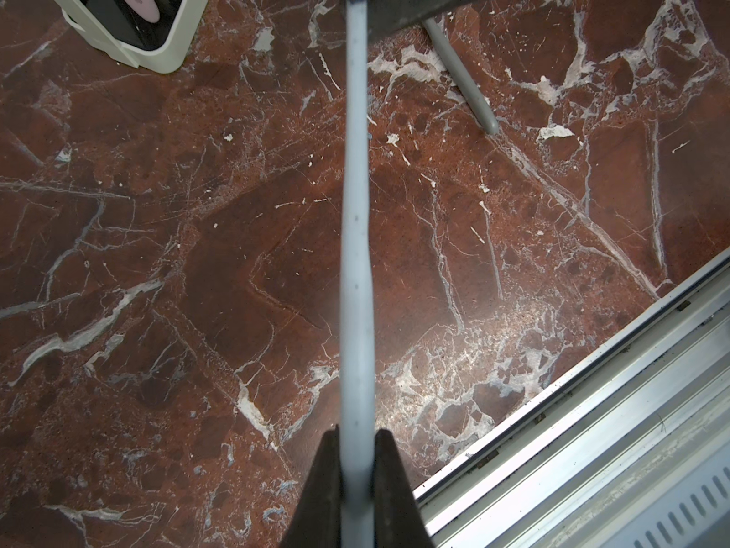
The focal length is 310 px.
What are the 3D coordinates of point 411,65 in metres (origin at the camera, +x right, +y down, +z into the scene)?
(0.037, -0.157, 0.247)

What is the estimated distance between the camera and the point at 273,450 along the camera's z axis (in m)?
0.23

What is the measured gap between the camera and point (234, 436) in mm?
227

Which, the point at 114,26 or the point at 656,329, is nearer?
the point at 114,26

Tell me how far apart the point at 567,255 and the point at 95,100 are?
386 mm

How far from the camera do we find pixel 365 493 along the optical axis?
7.4cm

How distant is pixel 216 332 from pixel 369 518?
0.19 meters

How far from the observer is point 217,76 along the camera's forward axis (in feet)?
0.78

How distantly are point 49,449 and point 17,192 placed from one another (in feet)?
0.59

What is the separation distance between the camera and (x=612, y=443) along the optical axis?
243 mm

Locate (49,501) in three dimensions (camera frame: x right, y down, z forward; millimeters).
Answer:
(-229, 153, 216)

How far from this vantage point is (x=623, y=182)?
0.25 m

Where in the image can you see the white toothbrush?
[354,238]

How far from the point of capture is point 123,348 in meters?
0.22

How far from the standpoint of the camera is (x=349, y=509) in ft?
0.24

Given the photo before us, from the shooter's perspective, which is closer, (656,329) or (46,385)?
(46,385)

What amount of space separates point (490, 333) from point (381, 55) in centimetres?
22.4
